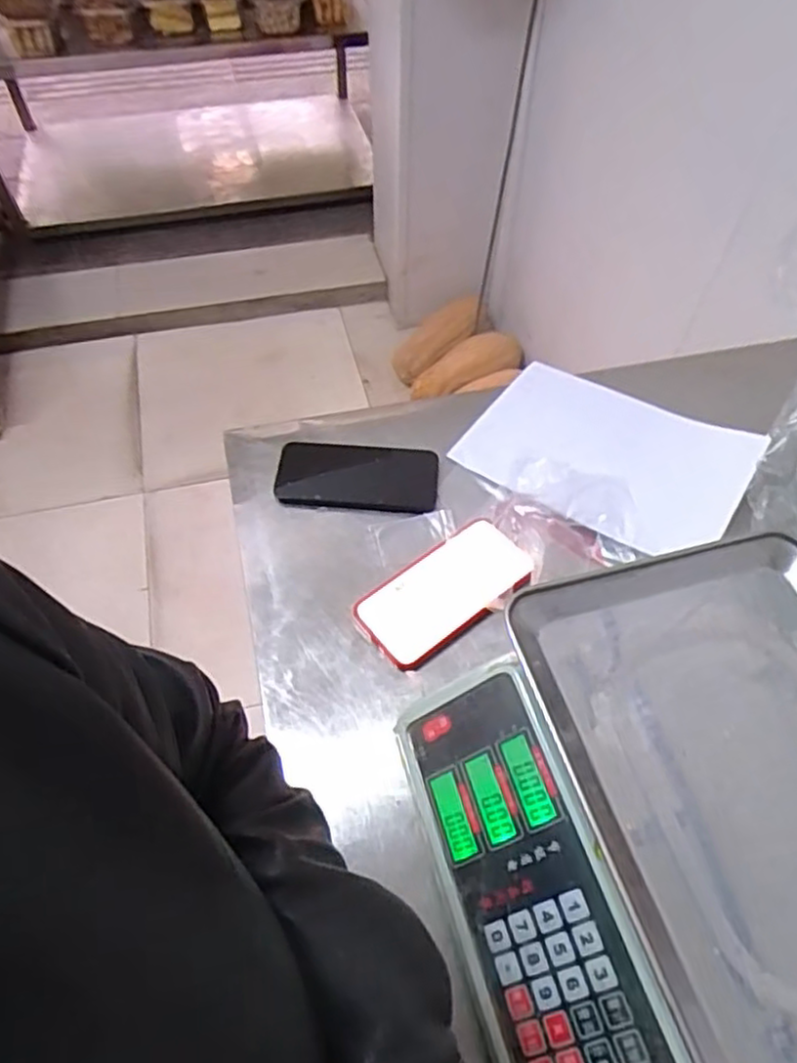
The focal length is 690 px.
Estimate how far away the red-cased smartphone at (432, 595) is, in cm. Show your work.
Edges: (374, 645), (510, 540)
Real size across the line of sight ≈ 15.3 cm
Apparent size = √((510 − 374)² + (645 − 540)²) = 172 px
Distance from the camera = focal length × real size ÷ apparent size = 690 × 15.3 ÷ 172 = 61.4 cm
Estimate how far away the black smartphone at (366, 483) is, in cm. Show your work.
Edges: (276, 473), (438, 484)
Real size across the line of sight ≈ 16.3 cm
Apparent size = √((438 − 276)² + (484 − 473)²) = 162 px
Distance from the camera = focal length × real size ÷ apparent size = 690 × 16.3 ÷ 162 = 69.4 cm
